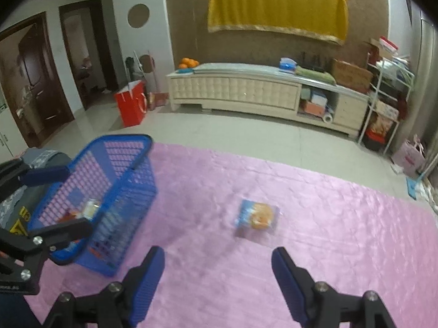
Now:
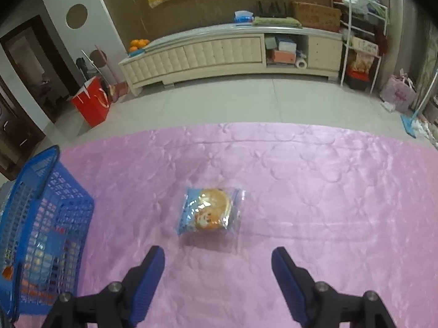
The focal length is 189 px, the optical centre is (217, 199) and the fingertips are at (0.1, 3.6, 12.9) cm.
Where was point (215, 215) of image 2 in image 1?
[264, 219]
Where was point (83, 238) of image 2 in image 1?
[142, 216]
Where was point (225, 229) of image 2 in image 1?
[269, 229]
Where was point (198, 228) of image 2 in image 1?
[252, 225]
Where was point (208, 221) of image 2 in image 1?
[260, 221]
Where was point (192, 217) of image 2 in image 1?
[249, 217]
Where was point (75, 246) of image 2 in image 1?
[133, 222]
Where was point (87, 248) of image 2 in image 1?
[145, 225]
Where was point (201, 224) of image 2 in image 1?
[255, 222]
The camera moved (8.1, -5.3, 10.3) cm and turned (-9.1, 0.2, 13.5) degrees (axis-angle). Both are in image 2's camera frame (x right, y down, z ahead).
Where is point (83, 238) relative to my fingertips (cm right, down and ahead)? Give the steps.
Match in image 1: (142, 216)
Lens distortion: too large to triangulate
Depth by eye ≈ 25.3 cm
Right of the camera ≈ -22.6 cm
Down from the camera ≈ 6.4 cm
From the fingertips = (right, down, depth) - fingertips = (-22.6, 6.4, 25.3) - (0.1, 3.6, 12.9) = (-22.7, 2.8, 12.4) cm
Is that point where the fingertips would close? no
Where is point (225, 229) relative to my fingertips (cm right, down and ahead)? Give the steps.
Match in image 1: (269, 229)
Lens distortion: small
With the camera's turn undone = (269, 229) rotated by (9.1, -0.2, -13.5) degrees = (270, 186)
Shift in x = 270 - 225 = 45 px
Pixels from centre = 270 - 217 = 53 px
Depth = (focal length * move right - pixels from centre * move ahead) / shift = (189 * 8.1 - 53 * 10.3) / 45 = (1530.9 - 545.9) / 45 = 985 / 45 = 21.9 cm
Right of the camera = (x - centre x) * depth / focal length = (225 - 217) * 21.9 / 189 = 0.9 cm
Down from the camera = (y - centre y) * depth / focal length = (229 - 199) * 21.9 / 189 = 3.5 cm
From the fingertips = (right, down, depth) - fingertips = (0.9, 3.5, 21.9) - (0.1, 3.6, 12.9) = (0.8, -0.1, 9.0) cm
Is that point where the fingertips would close? no
